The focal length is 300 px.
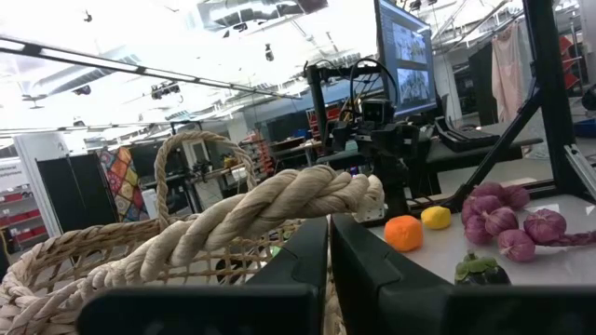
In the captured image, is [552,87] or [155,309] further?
[552,87]

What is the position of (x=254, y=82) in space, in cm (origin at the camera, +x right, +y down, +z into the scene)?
(-70.6, -135.3, 463.6)

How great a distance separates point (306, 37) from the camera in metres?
4.569

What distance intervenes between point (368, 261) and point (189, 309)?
44mm

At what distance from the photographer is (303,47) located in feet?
15.031

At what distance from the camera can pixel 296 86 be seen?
4.665 m

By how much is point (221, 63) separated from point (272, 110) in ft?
3.363

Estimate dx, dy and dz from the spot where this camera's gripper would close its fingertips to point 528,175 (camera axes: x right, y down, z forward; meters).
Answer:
(0.463, -0.008, 0.511)

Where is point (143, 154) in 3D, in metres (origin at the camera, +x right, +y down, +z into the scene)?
(-2.059, -0.202, 3.944)

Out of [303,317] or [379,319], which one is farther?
[379,319]

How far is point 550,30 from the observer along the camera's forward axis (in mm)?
581

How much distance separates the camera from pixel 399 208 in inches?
25.64

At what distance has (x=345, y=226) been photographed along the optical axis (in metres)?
0.092

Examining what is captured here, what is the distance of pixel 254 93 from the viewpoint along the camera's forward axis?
15.526 ft

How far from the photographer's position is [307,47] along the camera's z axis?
180.47 inches

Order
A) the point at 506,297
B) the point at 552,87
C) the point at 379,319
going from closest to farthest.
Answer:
the point at 506,297 < the point at 379,319 < the point at 552,87

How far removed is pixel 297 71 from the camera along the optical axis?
15.267ft

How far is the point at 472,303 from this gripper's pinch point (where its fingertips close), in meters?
0.075

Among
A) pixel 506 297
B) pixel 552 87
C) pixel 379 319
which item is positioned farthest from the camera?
pixel 552 87

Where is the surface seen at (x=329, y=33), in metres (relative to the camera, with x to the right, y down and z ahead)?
(0.428, -2.047, 4.512)

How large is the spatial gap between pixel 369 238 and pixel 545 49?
74.0 cm

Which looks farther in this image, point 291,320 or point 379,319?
point 379,319

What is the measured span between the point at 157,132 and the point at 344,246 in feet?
16.702

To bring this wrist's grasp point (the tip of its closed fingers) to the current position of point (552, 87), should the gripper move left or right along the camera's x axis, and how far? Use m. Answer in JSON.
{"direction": "right", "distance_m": 0.500}

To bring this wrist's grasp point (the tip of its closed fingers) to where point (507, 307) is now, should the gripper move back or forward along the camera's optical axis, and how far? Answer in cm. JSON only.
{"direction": "back", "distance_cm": 7.4}

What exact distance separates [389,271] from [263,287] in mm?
37

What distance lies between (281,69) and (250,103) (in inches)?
28.10
